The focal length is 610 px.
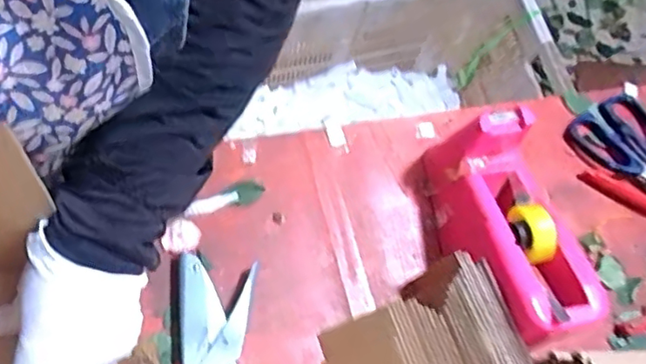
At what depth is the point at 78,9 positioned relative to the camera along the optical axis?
237 millimetres

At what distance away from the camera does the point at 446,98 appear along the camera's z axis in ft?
5.14

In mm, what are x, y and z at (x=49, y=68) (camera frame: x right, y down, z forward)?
(-122, -51, 260)

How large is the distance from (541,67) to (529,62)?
0.185 feet

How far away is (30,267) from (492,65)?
1.24 m

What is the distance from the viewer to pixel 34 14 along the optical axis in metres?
0.24

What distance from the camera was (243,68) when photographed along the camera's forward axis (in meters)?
0.39

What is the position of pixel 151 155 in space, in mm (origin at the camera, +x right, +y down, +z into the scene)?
(-105, -16, 361)

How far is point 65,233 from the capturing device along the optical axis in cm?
35.0

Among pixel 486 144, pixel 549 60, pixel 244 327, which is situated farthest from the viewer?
pixel 549 60

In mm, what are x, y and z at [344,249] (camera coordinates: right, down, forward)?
(18, 65, 584)

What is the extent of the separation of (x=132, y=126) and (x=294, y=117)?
106.5 centimetres

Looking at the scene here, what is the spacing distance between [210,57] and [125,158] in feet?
0.27

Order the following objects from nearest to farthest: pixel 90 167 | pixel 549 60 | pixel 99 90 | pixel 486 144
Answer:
pixel 99 90, pixel 90 167, pixel 486 144, pixel 549 60

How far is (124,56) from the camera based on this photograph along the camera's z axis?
27.7cm

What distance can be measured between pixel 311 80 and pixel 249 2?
104.1cm

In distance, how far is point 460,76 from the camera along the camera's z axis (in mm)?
1518

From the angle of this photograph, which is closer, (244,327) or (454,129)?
(244,327)

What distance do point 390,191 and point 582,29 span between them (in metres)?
1.51

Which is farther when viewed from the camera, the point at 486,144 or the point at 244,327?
the point at 486,144

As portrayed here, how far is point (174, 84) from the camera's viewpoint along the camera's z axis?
1.190 ft

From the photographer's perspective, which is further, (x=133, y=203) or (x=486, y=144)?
(x=486, y=144)

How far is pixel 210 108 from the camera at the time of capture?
37.8cm
